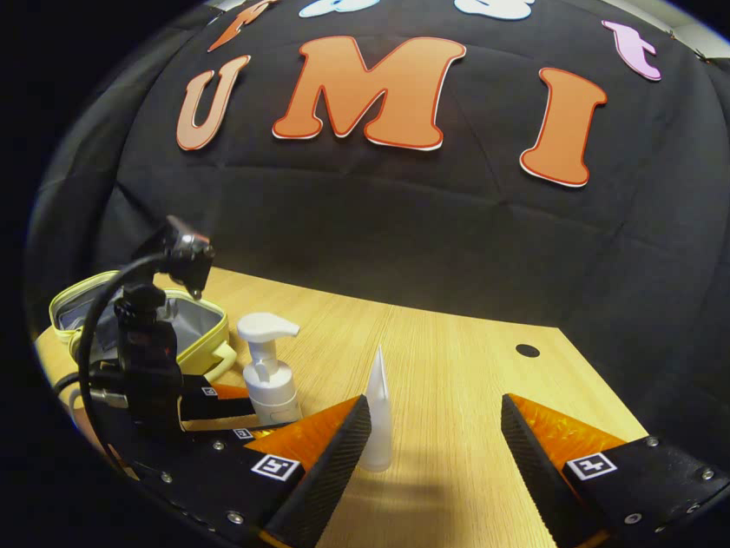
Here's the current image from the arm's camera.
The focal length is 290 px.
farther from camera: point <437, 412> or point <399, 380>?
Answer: point <399, 380>
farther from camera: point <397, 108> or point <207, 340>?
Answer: point <397, 108>
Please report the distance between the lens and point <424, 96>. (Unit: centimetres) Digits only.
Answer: 41.9
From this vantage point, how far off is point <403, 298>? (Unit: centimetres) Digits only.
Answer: 62.8
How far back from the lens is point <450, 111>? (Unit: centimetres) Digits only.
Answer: 42.3
